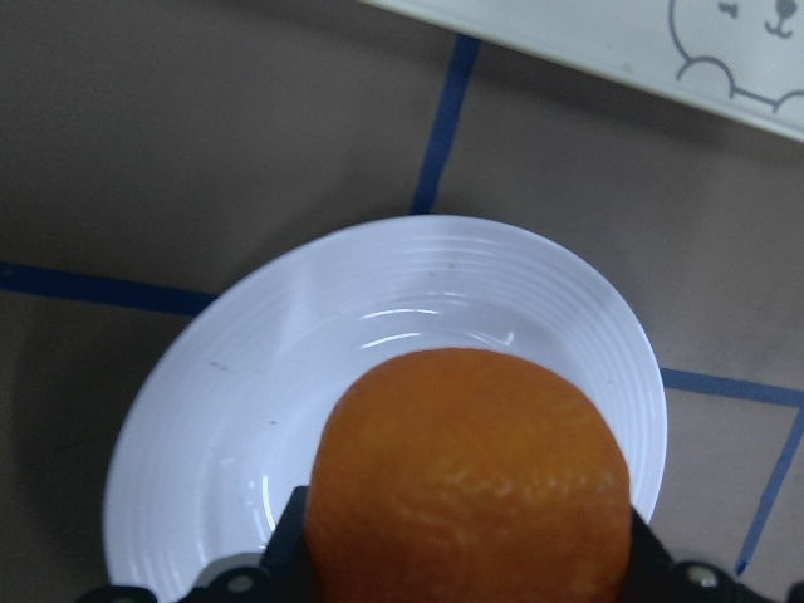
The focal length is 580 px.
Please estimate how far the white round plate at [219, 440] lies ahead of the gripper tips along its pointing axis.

4.7 centimeters.

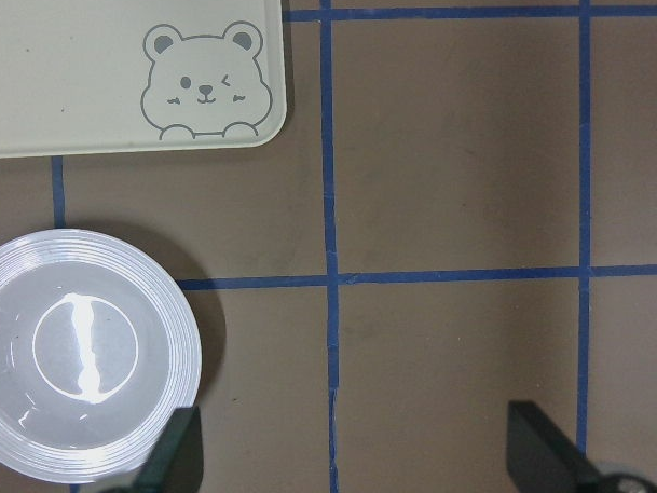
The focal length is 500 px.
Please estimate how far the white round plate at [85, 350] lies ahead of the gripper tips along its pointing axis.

28.9 centimeters.

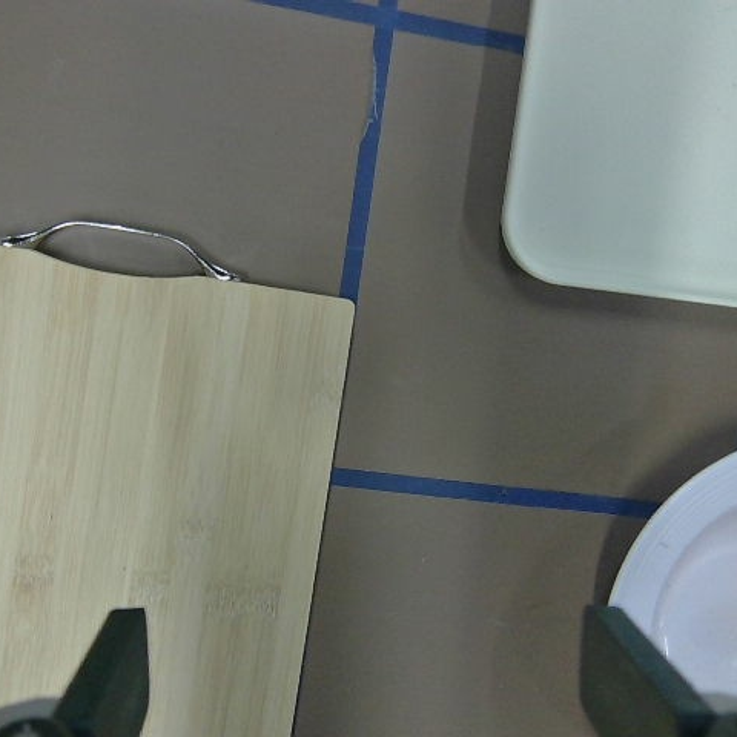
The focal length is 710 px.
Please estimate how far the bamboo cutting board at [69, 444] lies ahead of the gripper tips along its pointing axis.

19.4 centimeters.

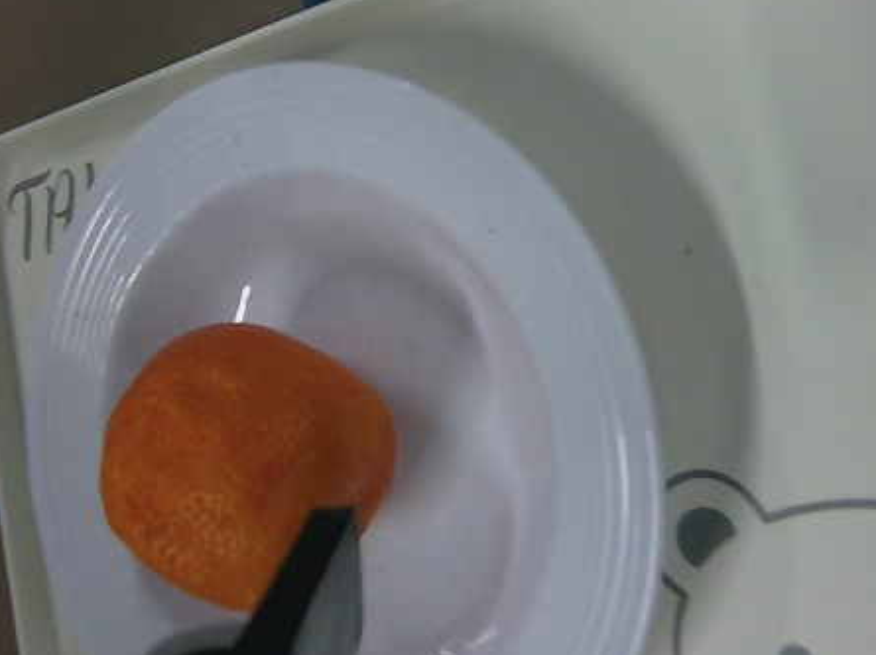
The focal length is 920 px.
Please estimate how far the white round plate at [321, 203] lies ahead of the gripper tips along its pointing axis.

11.4 centimeters.

